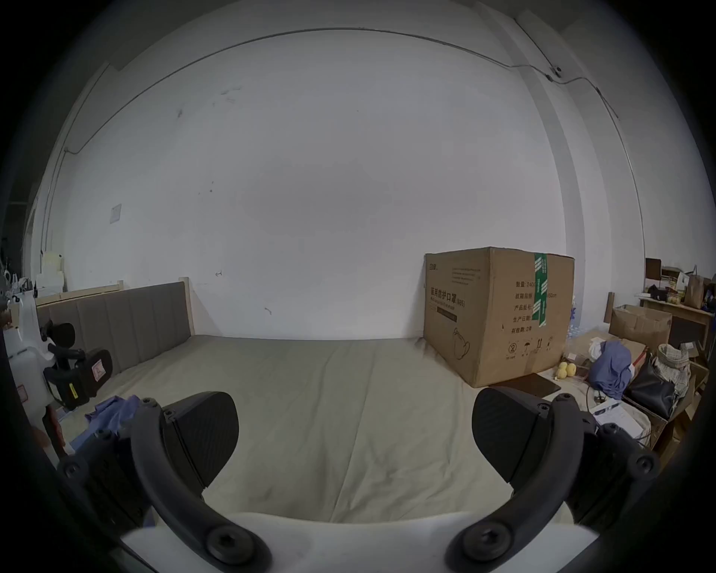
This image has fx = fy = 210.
Pick the farther one: the surface at <354, 125> or the surface at <403, 465>.
surface at <354, 125>
Find the depth of the surface at <376, 263>. Measure in millimeters. A rough figure will do.
1180
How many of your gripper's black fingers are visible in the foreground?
Two
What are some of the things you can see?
Cardboard box, sheet, grey padded panel, blue cloth, dark bag, wall cable
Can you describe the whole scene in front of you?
I'm looking across a bed-like surface covered with a plain greenish-grey sheet, with a grey padded panel on the left and a tall white wall behind it. A big cardboard box with green tape stands toward the right. Past it is a cluttered area with a blue cloth, a dark bag and other items.
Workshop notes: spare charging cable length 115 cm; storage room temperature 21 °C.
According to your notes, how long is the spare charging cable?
115 cm
Which of the cardboard box at <499, 313> and the surface at <487, 213> is at the greater distance from the camera?
surface at <487, 213>
does the surface at <177, 279> exceed 500 mm in distance from the camera
Yes
